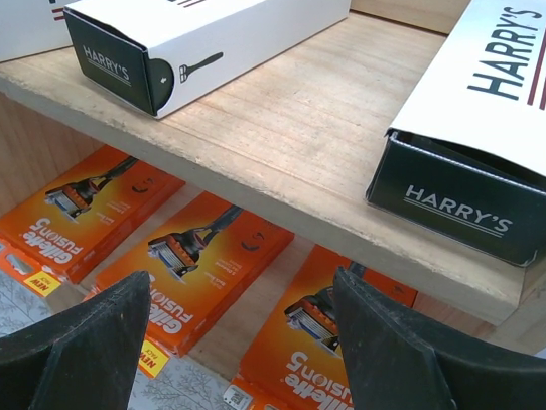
<question>Relative to the hand, does the top tier fall on the left or right?</question>
<answer>Right</answer>
<question>How far does the arm still need to advance before the fingertips are even with the top tier?</question>
<answer>0.058 m</answer>
<question>How far does the hand have to reach forward to get level with the orange pack at (208, 254)?</question>
<answer>0.137 m</answer>
<question>Verify: TCP axis passes within 0.036 m of the box at (160, 43). Reply YES or NO.</question>
<answer>NO</answer>
<question>The gripper must shift which way to line up with the orange pack at (208, 254), left or right?</question>
<answer>Left</answer>
<question>Still short of the box at (160, 43) after the jaws advance 0.05 m straight ahead? Reply YES or NO.</question>
<answer>YES</answer>
